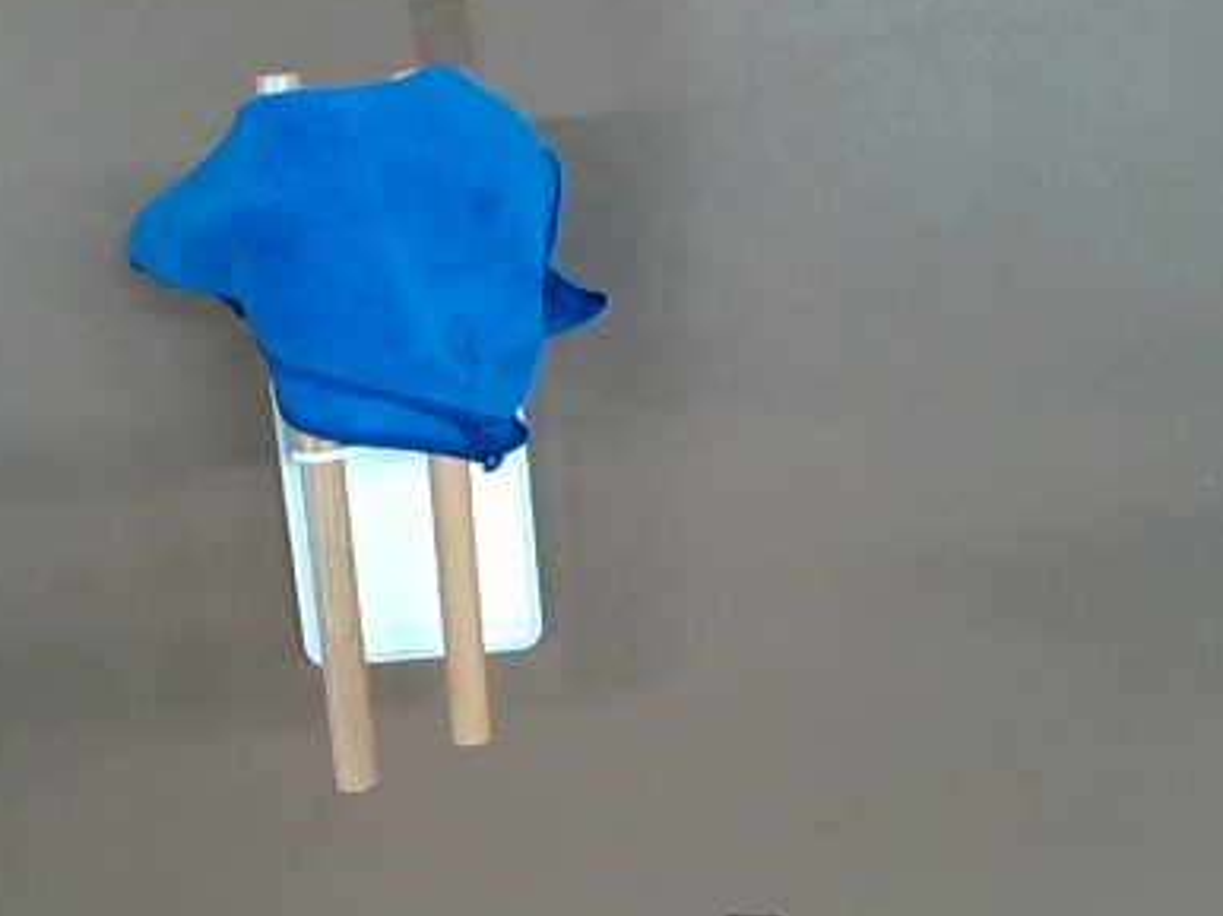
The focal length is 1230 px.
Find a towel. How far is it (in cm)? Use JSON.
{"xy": [365, 220], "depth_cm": 37.7}
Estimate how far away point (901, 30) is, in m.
0.496
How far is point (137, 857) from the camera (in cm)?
57.0
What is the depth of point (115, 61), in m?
0.500
